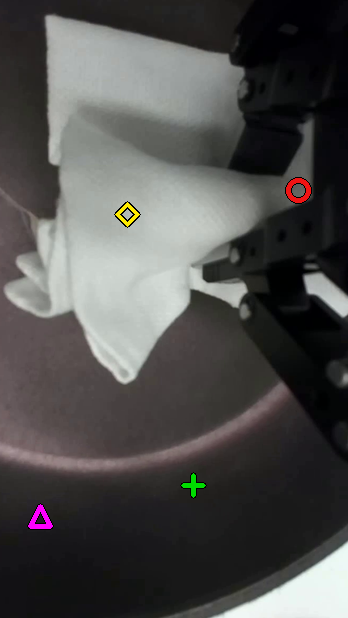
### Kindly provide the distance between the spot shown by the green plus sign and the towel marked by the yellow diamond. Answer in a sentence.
My estimate is 12.8 cm.

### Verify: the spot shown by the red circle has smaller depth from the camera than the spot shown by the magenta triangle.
yes

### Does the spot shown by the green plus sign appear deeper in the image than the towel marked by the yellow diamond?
yes

